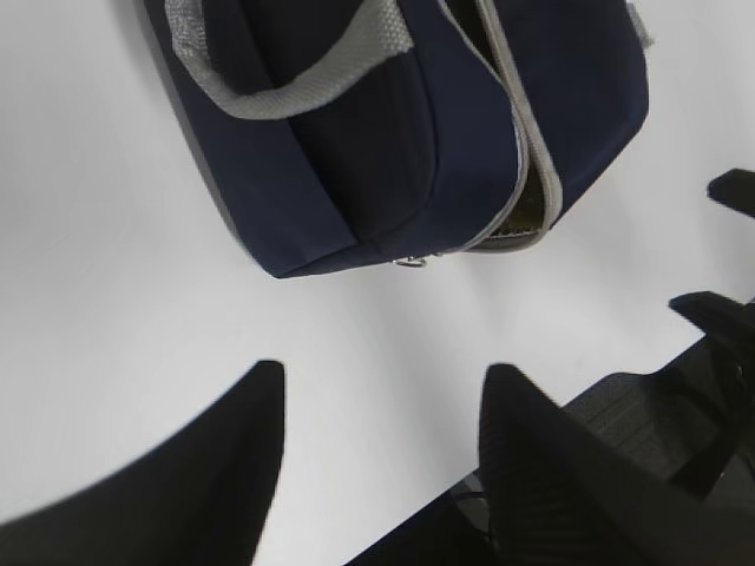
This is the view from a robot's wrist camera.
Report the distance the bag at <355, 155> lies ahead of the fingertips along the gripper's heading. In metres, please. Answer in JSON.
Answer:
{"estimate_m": 0.123}
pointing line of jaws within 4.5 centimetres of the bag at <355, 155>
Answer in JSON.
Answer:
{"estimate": true}
